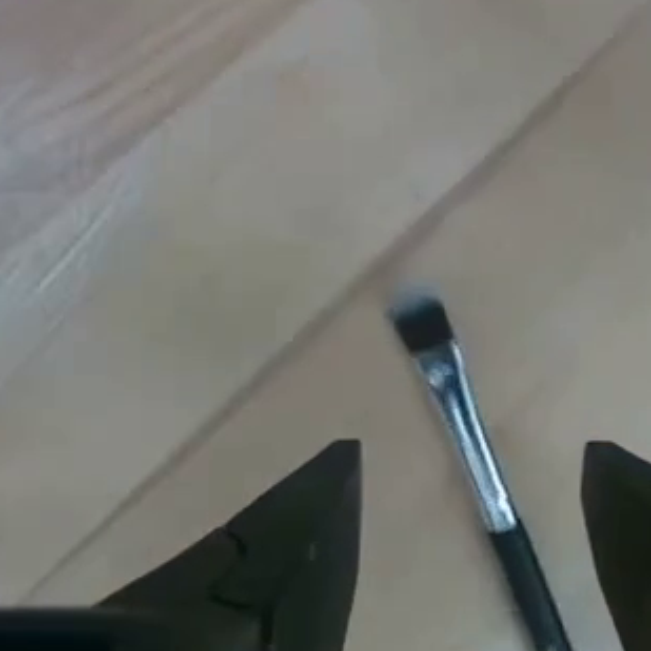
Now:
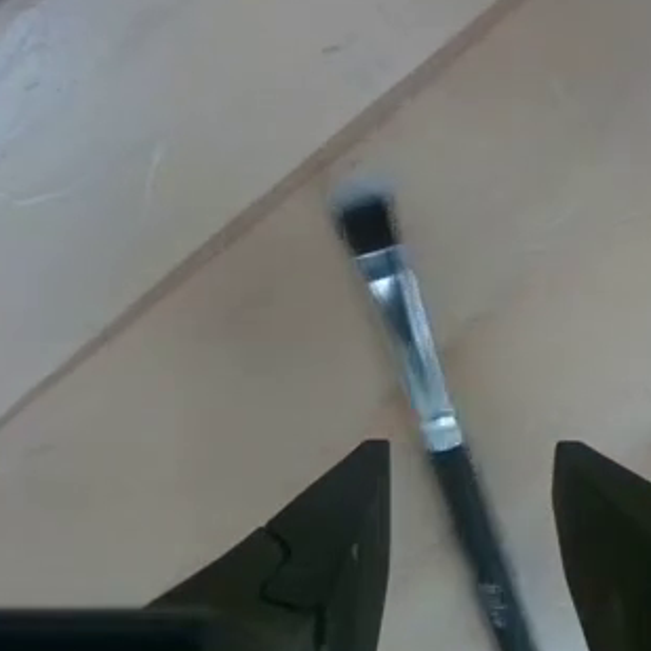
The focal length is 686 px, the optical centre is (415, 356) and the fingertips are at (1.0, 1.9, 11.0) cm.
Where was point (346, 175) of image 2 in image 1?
[402, 278]
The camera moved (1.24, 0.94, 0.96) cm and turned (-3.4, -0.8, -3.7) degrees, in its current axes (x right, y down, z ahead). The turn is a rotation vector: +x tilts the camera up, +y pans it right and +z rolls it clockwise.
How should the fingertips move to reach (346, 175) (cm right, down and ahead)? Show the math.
In image 1: (402, 278)
Lens distortion: small
With the camera's turn undone = (402, 278) rotated by (3.4, 0.8, 3.7) degrees = (418, 236)
Disparity in x = 418 - 346 = 72 px
Pixels from centre = 418 - 415 = 3 px
Depth = (focal length * move right - pixels from centre * move ahead) / disparity = (686 * 1.24 - 3 * 0.96) / 72 = (850.64 - 2.88) / 72 = 847.76 / 72 = 11.8 cm
Right of the camera = (x - centre x) * depth / focal length = (346 - 415) * 11.8 / 686 = -1.2 cm
Down from the camera = (y - centre y) * depth / focal length = (175 - 356) * 11.8 / 686 = -3.1 cm
From the fingertips = (right, down, depth) - fingertips = (-1.2, -3.1, 11.8) - (1.0, 1.9, 11.0) = (-2.2, -5.0, 0.8) cm
Is that point where the fingertips would close? no
